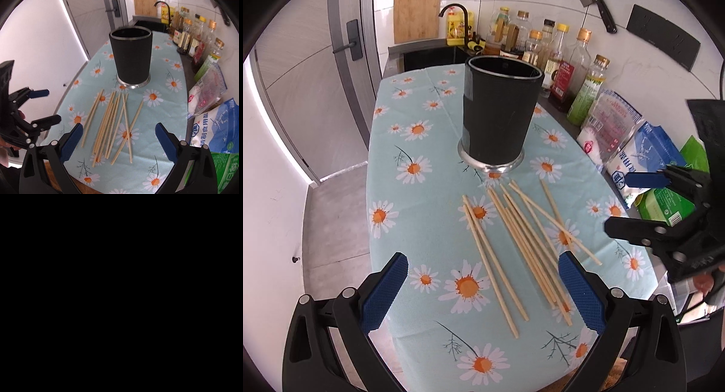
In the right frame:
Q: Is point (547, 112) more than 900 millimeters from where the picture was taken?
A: No.
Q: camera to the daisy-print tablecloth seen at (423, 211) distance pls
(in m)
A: 0.256 meters.
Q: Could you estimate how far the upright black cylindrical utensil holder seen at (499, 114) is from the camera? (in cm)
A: 21.7 centimeters.
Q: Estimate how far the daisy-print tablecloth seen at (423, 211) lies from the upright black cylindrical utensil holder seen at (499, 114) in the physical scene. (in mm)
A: 167 millimeters.
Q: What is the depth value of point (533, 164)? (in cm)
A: 32.3 centimeters.
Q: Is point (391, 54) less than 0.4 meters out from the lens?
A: No.
